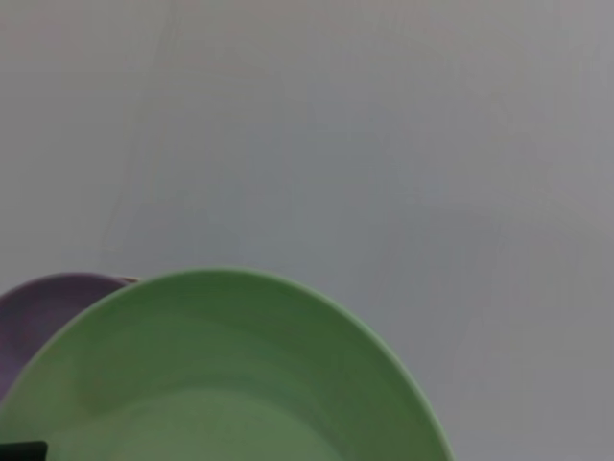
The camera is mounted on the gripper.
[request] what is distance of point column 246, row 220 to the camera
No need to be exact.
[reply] 58 centimeters, roughly.
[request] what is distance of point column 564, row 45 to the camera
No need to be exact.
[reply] 52 centimeters, roughly.
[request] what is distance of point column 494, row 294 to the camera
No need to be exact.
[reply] 51 centimeters, roughly.
